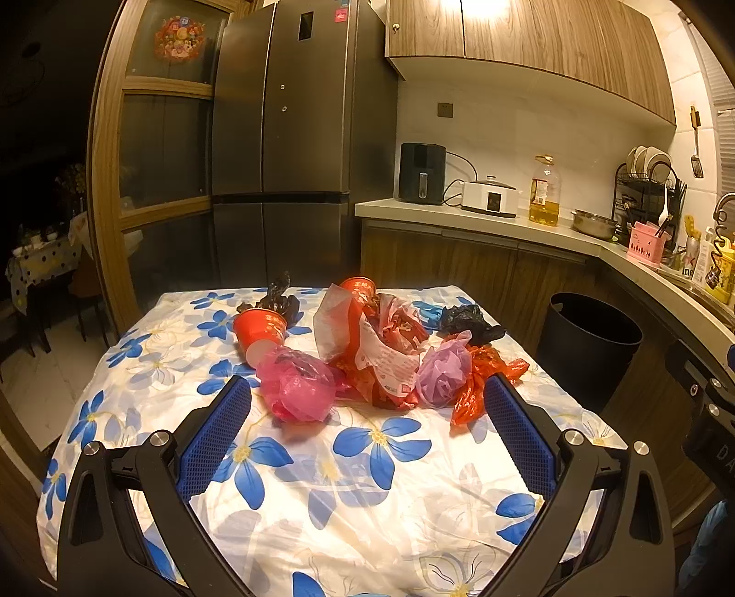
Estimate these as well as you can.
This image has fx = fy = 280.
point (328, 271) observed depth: 1090mm
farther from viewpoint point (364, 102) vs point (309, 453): point (364, 102)
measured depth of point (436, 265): 1068mm
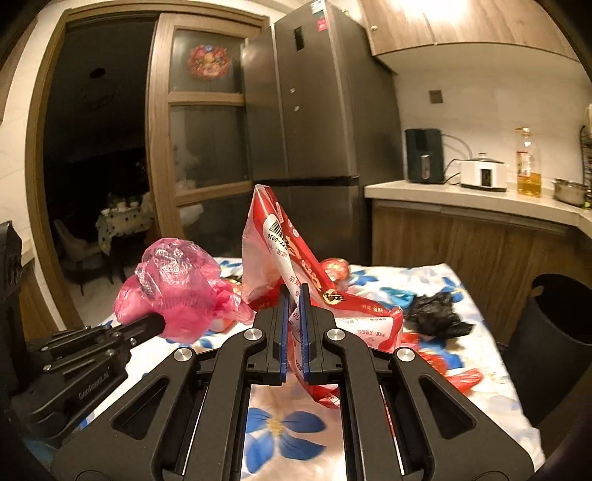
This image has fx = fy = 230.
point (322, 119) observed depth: 873mm
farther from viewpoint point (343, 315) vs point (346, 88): point (346, 88)
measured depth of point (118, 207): 1892mm
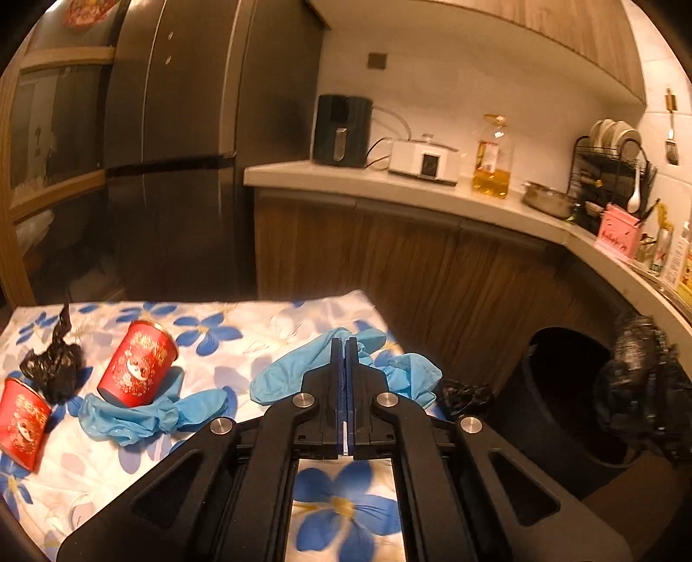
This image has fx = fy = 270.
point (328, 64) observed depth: 958mm
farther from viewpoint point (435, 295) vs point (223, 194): point (435, 295)
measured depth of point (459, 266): 716mm
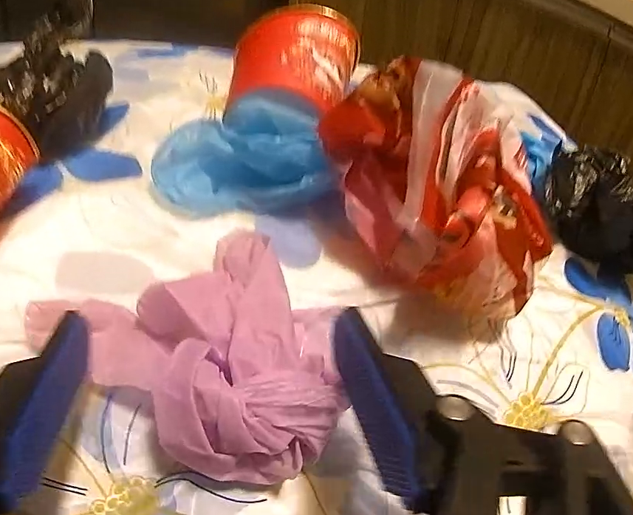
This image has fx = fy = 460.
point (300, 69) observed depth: 196mm
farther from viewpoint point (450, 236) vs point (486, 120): point (486, 120)
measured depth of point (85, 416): 119mm
